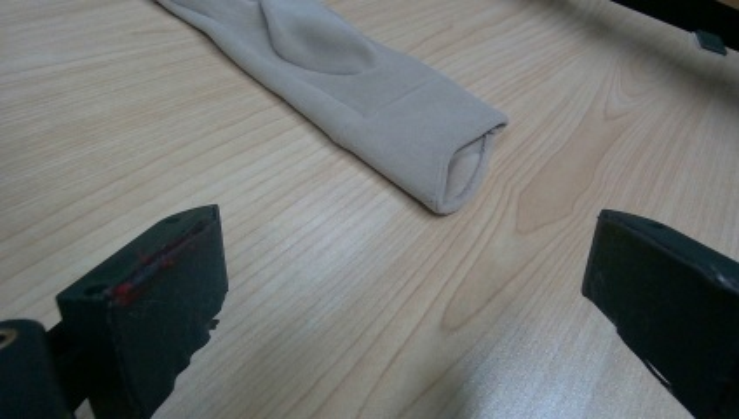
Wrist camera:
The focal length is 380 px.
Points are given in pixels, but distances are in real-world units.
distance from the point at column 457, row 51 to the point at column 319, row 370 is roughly 229mm
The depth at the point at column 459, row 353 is 120mm.
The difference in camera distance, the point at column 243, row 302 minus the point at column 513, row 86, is -120mm.
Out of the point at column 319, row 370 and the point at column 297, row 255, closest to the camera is the point at column 319, row 370.
